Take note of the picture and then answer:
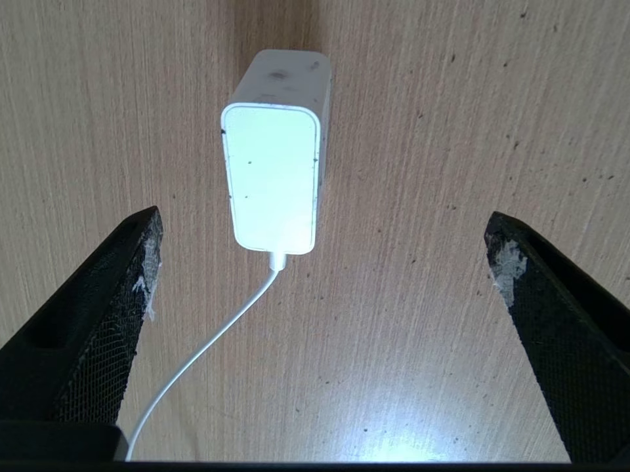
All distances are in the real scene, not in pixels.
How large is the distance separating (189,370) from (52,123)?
0.480 ft

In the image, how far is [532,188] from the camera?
18.1cm

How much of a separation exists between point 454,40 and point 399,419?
0.192m

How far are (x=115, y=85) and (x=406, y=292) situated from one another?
0.525ft

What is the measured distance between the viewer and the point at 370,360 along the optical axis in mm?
223

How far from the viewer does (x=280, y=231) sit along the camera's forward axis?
0.147 meters

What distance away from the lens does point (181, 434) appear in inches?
10.33

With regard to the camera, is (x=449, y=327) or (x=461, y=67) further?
(x=449, y=327)

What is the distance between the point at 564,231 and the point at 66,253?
23.7 centimetres

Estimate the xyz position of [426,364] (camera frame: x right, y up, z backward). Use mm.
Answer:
(57, -67, -222)

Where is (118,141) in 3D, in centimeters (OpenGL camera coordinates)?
(-8.9, 4.3, -18.6)

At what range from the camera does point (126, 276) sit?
92 millimetres

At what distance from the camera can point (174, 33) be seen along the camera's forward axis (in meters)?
0.167

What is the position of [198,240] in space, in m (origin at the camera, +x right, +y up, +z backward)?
(-0.056, -0.002, -0.203)

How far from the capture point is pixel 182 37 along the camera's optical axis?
0.168 metres

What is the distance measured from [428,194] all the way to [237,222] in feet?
0.281

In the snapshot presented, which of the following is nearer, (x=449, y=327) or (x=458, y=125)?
(x=458, y=125)

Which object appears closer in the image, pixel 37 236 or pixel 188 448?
pixel 37 236

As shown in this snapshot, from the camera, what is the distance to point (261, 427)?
253 mm

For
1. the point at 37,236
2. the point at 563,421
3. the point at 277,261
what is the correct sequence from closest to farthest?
the point at 563,421 < the point at 277,261 < the point at 37,236

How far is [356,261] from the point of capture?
201 millimetres

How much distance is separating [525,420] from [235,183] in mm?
203

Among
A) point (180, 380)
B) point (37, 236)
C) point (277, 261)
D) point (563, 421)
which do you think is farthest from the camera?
point (180, 380)
